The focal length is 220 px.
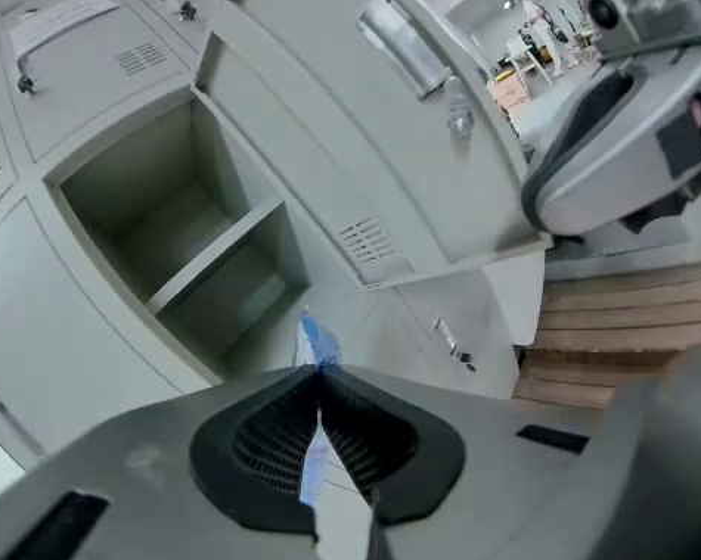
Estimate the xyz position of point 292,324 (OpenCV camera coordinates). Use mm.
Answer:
(-114, 93, 439)

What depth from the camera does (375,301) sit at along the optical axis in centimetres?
36.7

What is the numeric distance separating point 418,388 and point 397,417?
0.024 m

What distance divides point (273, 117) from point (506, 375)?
99.9 cm

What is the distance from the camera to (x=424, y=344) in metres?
0.434

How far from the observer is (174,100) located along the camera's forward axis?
19.3cm

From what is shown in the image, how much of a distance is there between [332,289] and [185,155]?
1.444 feet

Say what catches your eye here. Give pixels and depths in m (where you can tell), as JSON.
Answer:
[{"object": "packet", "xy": [313, 341]}, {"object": "open locker", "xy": [192, 236], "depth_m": 0.520}]

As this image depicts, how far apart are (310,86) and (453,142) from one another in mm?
144

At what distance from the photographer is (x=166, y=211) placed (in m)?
0.472

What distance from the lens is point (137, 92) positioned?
0.151 meters

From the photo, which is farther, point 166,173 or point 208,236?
point 208,236

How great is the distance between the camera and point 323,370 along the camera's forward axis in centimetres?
10.9

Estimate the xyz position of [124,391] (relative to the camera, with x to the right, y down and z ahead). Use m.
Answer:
(-0.241, 0.134, 0.160)

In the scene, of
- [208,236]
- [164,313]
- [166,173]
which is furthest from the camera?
[208,236]

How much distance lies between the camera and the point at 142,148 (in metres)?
0.219

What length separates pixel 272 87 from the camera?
0.588ft

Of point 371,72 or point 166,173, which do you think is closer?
point 371,72
